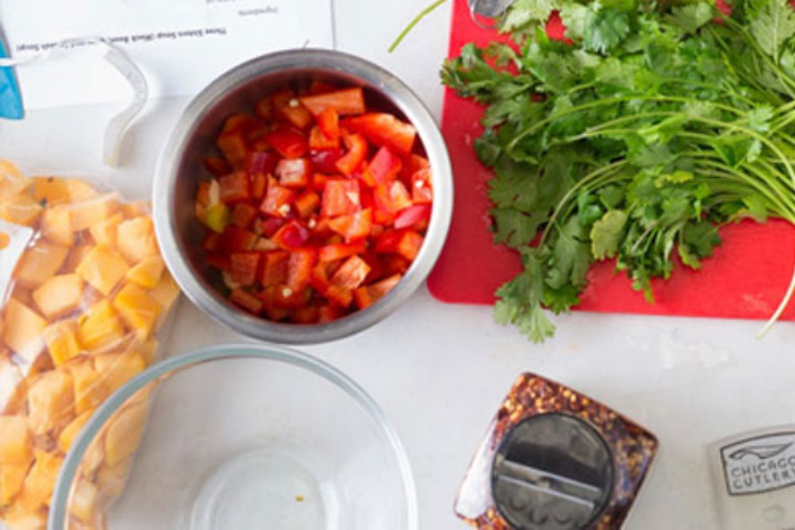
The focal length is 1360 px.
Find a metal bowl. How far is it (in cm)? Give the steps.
Location: (202, 142)
Opposite edges: (164, 253), (418, 101)
Size in pixels = √((418 - 164)² + (253 - 101)²) = 296 px
Real size ≈ 14.9 cm
Depth = focal length · real size / size in pixels = 1360 · 14.9 / 296 = 68.5 cm
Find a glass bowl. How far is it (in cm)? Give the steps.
Location: (236, 451)
Opposite edges: (67, 457), (401, 448)
Size in pixels = √((401 - 67)² + (457 - 448)²) = 334 px
Real size ≈ 17.0 cm
Depth = focal length · real size / size in pixels = 1360 · 17.0 / 334 = 69.2 cm
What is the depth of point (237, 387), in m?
0.694
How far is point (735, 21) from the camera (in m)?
0.690
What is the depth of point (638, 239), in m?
0.686
